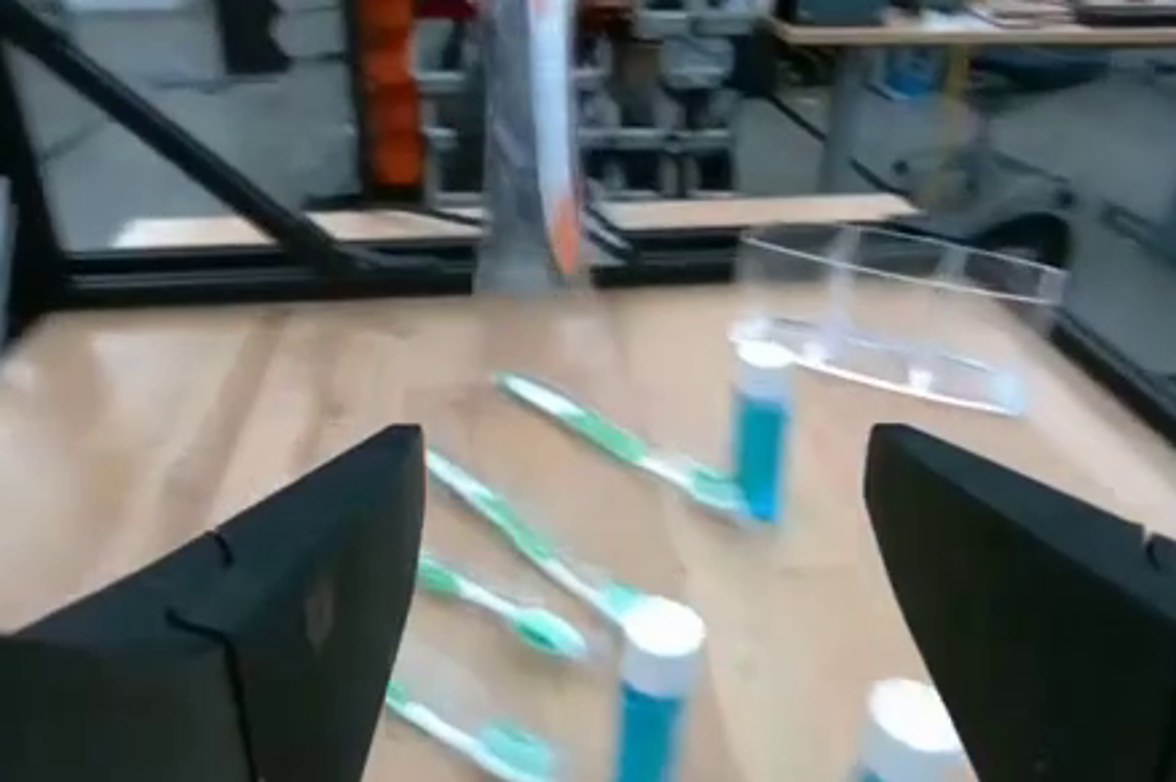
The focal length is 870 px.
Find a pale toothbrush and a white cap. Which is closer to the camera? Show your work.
Pale toothbrush: pixel (708, 488), depth ≈ 45.0 cm
White cap: pixel (660, 625), depth ≈ 26.5 cm
Depths: 26.5 < 45.0
Closer: white cap
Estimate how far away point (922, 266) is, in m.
0.526
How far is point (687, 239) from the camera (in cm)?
71.0
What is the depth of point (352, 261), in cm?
65.2
